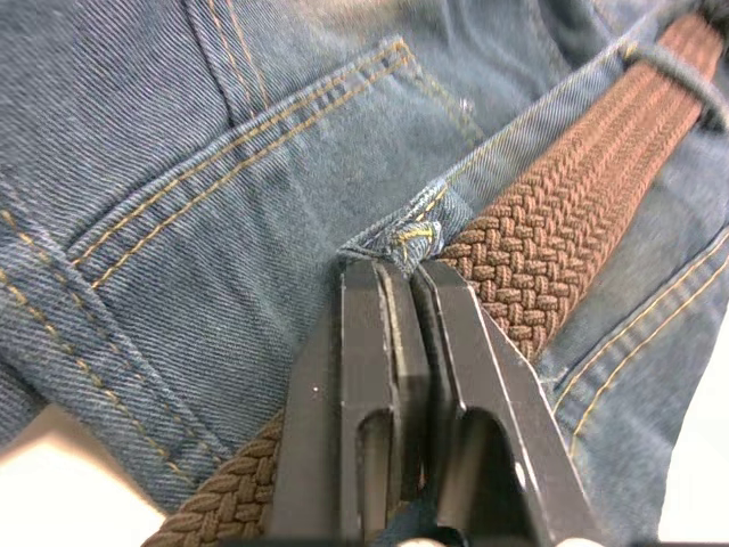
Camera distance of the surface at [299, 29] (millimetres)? 108mm from the camera.
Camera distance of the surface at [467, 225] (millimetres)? 103mm from the camera.
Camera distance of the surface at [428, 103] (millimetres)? 123mm from the camera.
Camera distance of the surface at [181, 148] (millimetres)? 91mm from the camera.
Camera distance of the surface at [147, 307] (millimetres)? 83mm from the camera.
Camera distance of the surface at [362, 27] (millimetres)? 118mm from the camera.
